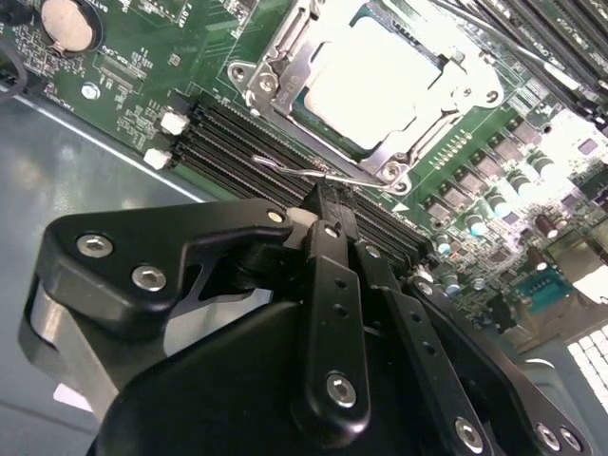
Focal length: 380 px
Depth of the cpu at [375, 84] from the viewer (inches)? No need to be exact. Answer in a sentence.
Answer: From the viewpoint of this photo, the cpu at [375, 84] is 6 in away.
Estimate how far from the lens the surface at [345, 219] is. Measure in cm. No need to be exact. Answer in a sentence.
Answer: The surface at [345, 219] sits 14 cm from the camera.
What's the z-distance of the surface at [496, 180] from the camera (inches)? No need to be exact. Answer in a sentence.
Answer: From where the picture was taken, the surface at [496, 180] is about 7 in away.
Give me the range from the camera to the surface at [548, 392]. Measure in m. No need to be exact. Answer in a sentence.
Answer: Seen from the camera, the surface at [548, 392] lies at a depth of 0.18 m.
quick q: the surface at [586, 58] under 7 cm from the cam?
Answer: No
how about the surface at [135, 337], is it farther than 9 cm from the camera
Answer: No
